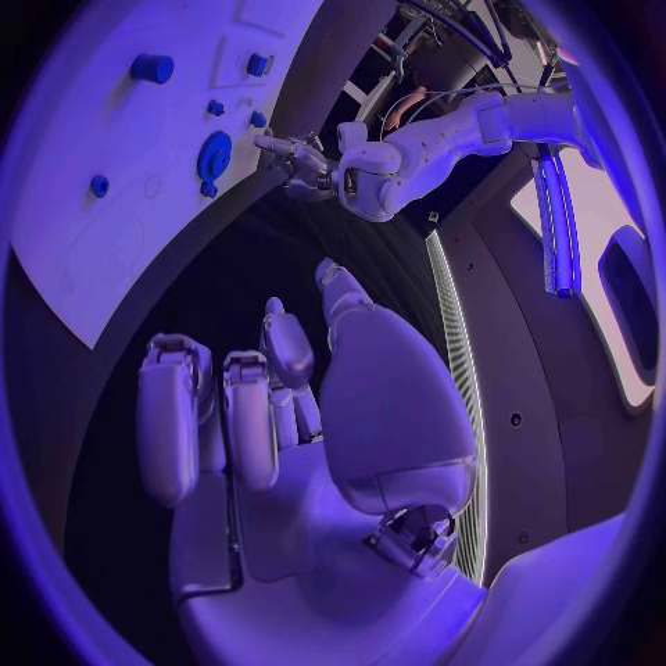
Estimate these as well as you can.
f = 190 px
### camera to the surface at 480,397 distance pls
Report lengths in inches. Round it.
44 inches

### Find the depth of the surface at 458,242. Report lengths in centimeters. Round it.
209 centimeters

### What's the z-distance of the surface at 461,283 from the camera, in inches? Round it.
71 inches

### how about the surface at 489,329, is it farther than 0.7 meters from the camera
yep

